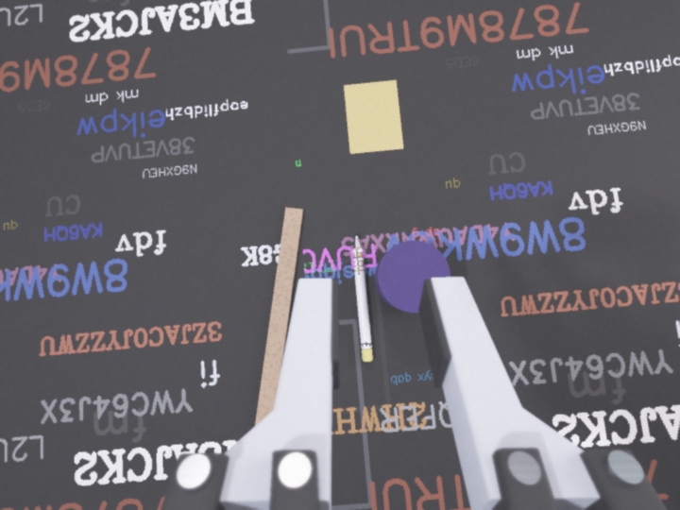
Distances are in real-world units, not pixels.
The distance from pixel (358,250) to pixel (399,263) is 1.6 inches.
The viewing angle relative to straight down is 6 degrees.
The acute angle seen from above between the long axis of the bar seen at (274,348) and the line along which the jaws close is 82 degrees.
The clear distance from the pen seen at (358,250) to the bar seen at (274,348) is 1.6 inches.
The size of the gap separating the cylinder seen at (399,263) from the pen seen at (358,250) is 0.3 inches.
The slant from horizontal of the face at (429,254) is 0 degrees.
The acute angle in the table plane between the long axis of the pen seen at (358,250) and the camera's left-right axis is 85 degrees.
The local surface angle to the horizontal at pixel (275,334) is 0 degrees.
